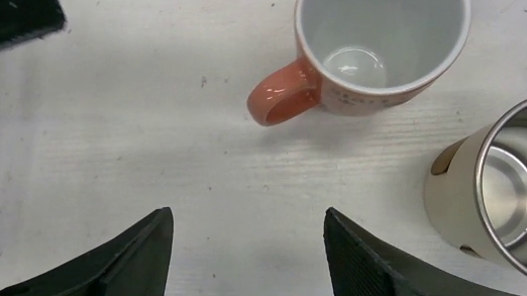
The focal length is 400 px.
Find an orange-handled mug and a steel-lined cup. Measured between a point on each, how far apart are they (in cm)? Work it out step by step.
Orange-handled mug: at (384, 4), depth ≈ 19.5 cm
Steel-lined cup: at (496, 182), depth ≈ 22.7 cm
Offset across the image ≈ 11.7 cm
Depth offset = 22.7 - 19.5 = 3.2 cm
Distance = √(offset across the image² + depth offset²) = √(11.7² + 3.2²) = 12.1 cm
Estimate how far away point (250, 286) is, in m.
0.235
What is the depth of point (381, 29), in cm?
21.8
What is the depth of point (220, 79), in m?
0.253
